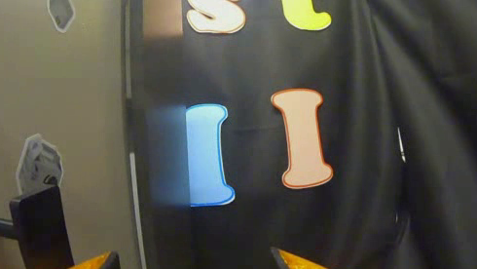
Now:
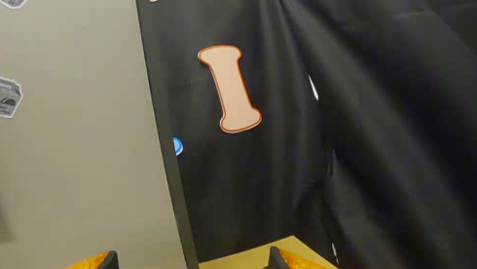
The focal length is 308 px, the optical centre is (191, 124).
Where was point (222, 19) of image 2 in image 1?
[306, 57]
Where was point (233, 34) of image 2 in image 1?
[316, 77]
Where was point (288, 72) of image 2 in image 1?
[375, 126]
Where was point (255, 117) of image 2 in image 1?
[325, 173]
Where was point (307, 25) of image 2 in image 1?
[402, 71]
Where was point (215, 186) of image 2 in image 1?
[264, 242]
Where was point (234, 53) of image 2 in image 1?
[314, 98]
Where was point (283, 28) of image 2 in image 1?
[377, 72]
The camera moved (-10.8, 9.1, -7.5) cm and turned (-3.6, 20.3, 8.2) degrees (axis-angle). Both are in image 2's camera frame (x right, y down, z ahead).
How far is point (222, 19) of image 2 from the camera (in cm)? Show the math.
Same point in image 1: (306, 57)
Lens distortion: too large to triangulate
Depth ≈ 96.6 cm
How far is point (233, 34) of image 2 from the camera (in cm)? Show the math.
Same point in image 1: (316, 77)
Lens distortion: too large to triangulate
Depth ≈ 97.3 cm
